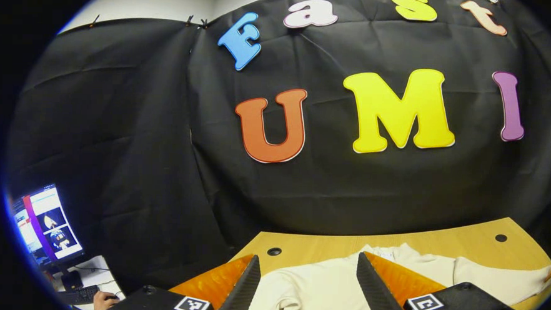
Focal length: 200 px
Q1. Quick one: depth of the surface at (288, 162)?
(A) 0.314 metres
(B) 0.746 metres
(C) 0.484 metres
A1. (B) 0.746 metres

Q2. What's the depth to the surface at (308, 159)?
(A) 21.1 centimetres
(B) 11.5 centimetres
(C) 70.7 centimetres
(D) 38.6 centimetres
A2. (C) 70.7 centimetres

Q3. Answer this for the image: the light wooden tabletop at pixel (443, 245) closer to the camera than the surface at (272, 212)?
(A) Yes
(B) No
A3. (A) Yes

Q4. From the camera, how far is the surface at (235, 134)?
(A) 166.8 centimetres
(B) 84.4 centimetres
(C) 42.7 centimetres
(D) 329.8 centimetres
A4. (B) 84.4 centimetres

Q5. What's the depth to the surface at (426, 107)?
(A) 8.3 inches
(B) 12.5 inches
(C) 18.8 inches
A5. (C) 18.8 inches

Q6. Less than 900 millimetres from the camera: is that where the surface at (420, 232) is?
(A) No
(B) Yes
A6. (B) Yes

